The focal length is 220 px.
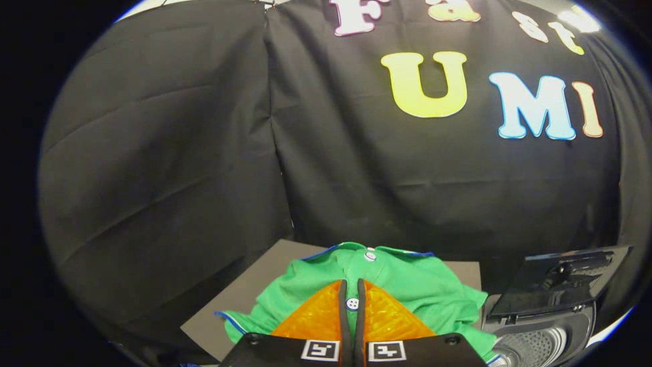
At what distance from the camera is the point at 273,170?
883mm

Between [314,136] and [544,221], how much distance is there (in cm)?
106.4

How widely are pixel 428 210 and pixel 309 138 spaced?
0.576 meters

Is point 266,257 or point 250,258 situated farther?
point 250,258

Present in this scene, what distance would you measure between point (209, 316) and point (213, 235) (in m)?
0.501

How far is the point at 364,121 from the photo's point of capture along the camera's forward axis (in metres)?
0.790

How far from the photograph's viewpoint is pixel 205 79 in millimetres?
621

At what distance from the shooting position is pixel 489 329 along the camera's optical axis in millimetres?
263

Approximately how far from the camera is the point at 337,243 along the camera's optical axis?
96.8 cm

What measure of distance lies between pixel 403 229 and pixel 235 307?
75.6 cm

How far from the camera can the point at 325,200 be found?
0.923 m

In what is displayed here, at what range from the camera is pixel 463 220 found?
0.734 m

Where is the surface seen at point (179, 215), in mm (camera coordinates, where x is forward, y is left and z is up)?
(608, 502, -112)

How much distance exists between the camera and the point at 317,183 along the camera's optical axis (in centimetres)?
90.5

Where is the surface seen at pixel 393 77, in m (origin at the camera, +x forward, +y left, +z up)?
(0.704, -0.233, 0.461)

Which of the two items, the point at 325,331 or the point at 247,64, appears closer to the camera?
the point at 325,331

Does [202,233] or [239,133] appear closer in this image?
[202,233]

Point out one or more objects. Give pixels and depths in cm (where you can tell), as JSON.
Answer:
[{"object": "grey mat", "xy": [239, 300], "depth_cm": 29.0}, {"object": "green shirt", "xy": [420, 281]}, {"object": "washer", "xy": [536, 347]}]
